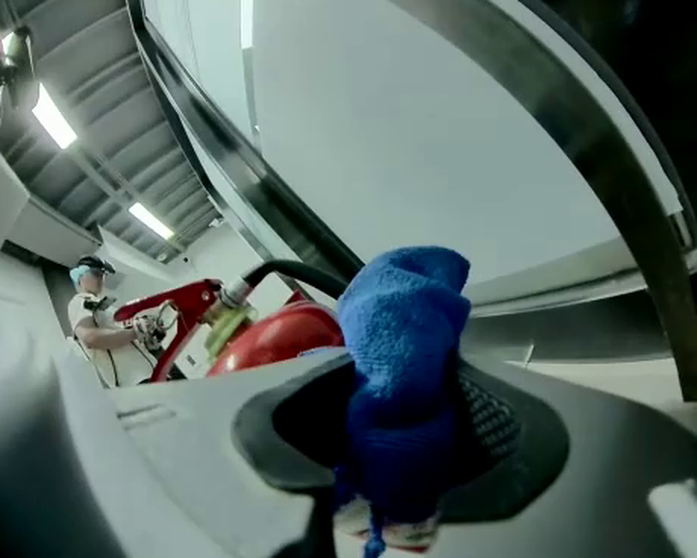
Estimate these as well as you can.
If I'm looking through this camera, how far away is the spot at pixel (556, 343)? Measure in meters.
Somewhere near 0.273 m.
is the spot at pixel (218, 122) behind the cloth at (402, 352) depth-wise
yes
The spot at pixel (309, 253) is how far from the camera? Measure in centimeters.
The spot at pixel (309, 253) sits about 74.9 cm away.
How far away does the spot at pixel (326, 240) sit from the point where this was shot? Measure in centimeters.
68.1 cm or so.
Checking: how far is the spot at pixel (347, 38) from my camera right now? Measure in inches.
6.9 in from the camera.
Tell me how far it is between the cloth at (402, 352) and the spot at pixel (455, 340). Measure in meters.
It's about 0.023 m.
